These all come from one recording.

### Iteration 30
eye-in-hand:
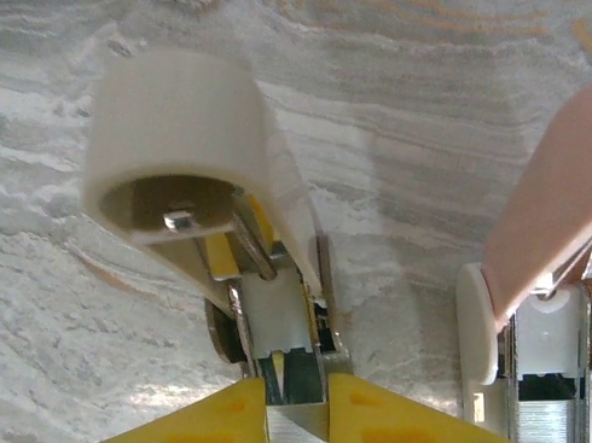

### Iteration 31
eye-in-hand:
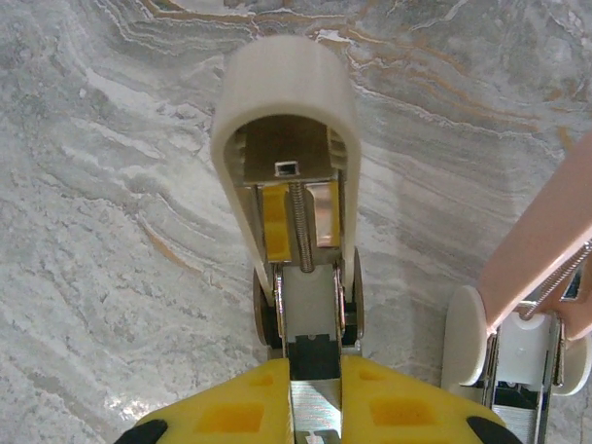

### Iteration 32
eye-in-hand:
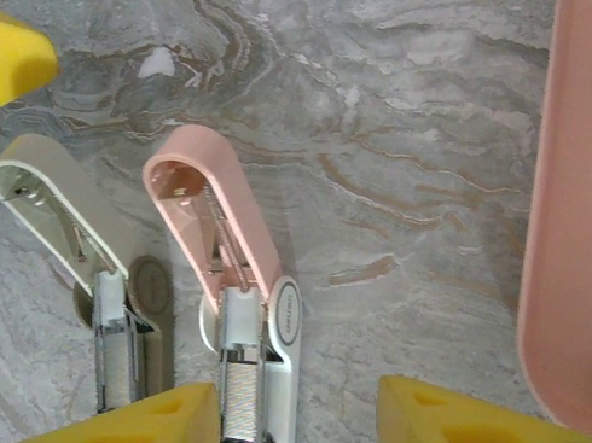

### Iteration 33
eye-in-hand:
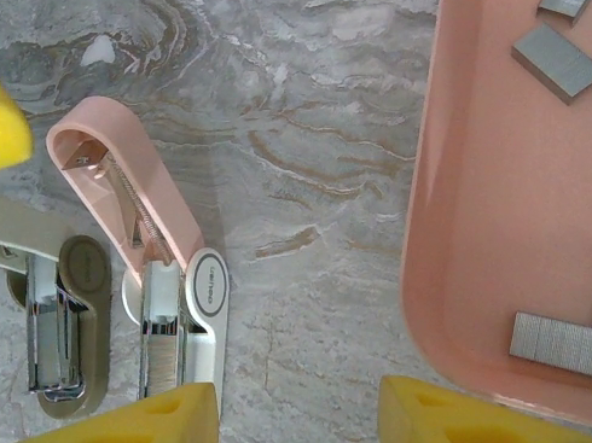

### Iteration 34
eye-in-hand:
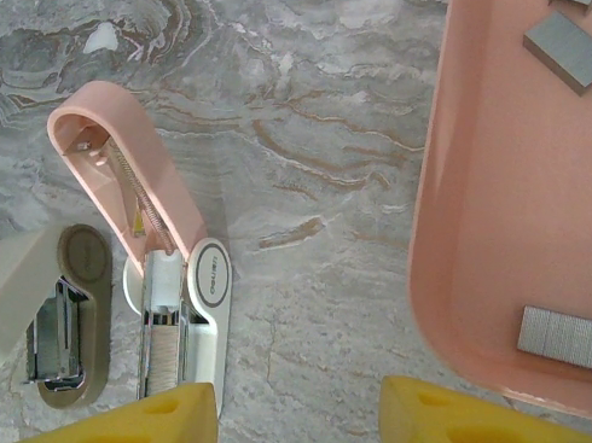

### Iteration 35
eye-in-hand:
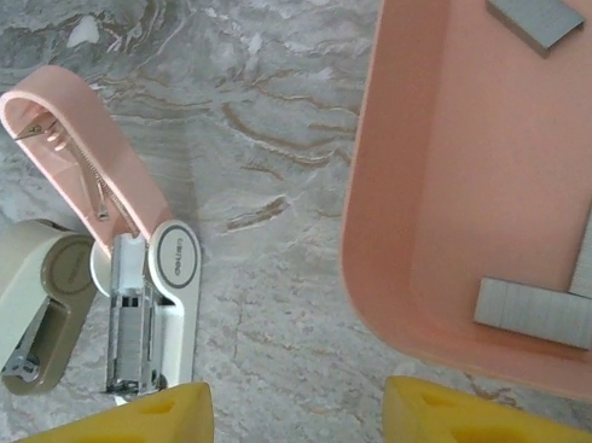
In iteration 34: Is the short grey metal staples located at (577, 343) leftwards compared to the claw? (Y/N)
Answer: N
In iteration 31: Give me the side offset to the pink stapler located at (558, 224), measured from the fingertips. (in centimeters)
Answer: Lining my fingers up with the pink stapler located at (558, 224) takes a sideways move of 4.1 centimetres to the right.
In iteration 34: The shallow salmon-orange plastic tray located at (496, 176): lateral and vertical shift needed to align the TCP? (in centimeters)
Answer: You point straight at the shallow salmon-orange plastic tray located at (496, 176) after moving 6.2 centimetres to the right and 2.4 centimetres up.
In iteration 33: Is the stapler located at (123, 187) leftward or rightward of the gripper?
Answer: Aligning the TCP with the stapler located at (123, 187) requires a shift to the left.
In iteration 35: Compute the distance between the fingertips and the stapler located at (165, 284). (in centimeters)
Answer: Measured at the fingertips, my distance to the stapler located at (165, 284) is 7.0 centimetres.
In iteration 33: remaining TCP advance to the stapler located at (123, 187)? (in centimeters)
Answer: Along where the gripper points, the separation between its tips and the stapler located at (123, 187) is 6.4 centimetres.
